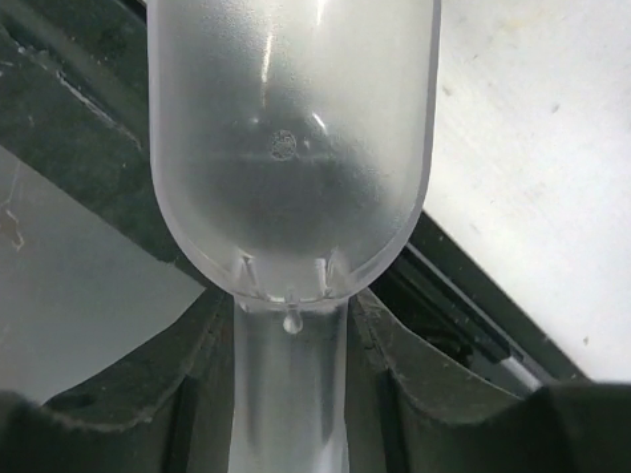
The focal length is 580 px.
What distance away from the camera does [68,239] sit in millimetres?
398

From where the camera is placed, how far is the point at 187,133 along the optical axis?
0.383ft

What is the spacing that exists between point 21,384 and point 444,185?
432 mm

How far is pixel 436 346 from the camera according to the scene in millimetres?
400

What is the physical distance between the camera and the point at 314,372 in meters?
0.125

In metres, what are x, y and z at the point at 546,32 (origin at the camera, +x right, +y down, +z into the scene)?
(0.111, -0.098, 0.275)

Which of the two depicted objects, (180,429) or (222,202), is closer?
(180,429)

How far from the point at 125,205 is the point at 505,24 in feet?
0.817

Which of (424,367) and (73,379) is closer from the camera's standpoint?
(424,367)

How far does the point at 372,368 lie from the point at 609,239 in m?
0.316

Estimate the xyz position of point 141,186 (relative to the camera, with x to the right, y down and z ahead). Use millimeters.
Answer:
(-110, -31, 359)

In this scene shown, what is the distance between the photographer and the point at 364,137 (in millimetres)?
117

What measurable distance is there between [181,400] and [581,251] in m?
0.342

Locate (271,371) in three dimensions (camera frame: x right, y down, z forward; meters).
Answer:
(-0.009, 0.029, 0.124)

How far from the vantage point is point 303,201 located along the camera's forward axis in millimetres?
118

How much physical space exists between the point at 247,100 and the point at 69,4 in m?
0.227

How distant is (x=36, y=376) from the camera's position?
1.705 feet

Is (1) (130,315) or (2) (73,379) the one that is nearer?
(1) (130,315)

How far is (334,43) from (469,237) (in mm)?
271

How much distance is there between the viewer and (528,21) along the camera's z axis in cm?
27.2

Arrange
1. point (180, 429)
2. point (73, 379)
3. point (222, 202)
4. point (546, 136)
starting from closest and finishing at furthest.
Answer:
point (180, 429), point (222, 202), point (546, 136), point (73, 379)

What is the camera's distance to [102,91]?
0.318 meters

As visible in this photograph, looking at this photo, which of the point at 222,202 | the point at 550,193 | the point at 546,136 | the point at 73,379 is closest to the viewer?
the point at 222,202
